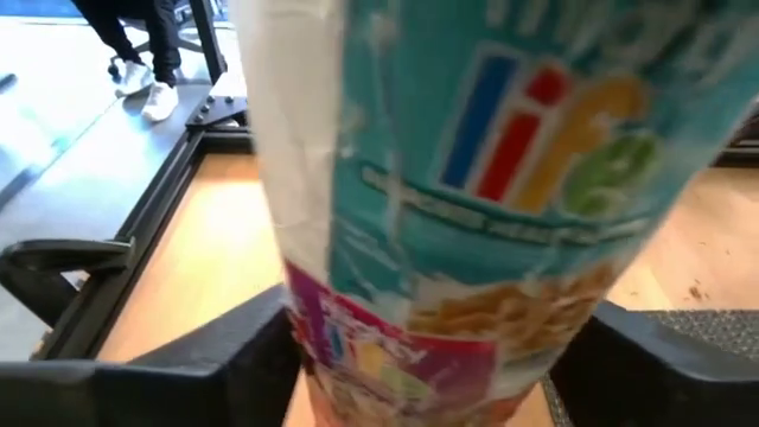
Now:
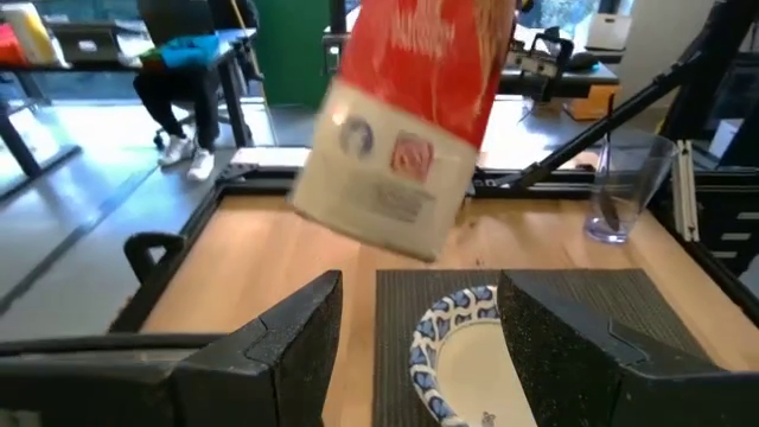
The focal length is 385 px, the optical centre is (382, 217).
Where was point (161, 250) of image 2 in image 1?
[80, 274]
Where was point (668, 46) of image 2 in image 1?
out of view
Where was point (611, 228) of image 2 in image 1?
out of view
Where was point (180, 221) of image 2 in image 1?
[147, 169]
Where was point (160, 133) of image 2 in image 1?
[115, 61]
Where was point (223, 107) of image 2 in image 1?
[192, 31]
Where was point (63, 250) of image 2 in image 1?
[0, 205]
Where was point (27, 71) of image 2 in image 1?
out of view
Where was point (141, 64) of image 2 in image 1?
out of view
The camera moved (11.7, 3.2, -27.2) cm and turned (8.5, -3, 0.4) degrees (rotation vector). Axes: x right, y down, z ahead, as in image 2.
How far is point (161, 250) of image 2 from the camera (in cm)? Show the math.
In image 1: (80, 274)
Lens distortion: small
Corrected for the turn = (80, 274) rotated by (-8.5, 3, -0.4) degrees = (103, 333)
Parallax in y = 333 - 250 = 83 px
Pixels from centre = 333 - 217 = 116 px
Depth = (focal length * move down - pixels from centre * move ahead) / parallax = (385 * 3.2 - 116 * (-27.2)) / 83 = (1232 - (-3155.2)) / 83 = 4387.2 / 83 = 52.9 cm
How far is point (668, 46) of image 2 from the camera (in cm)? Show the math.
In image 1: out of view, so can't triangulate
Estimated depth: about 291.5 cm
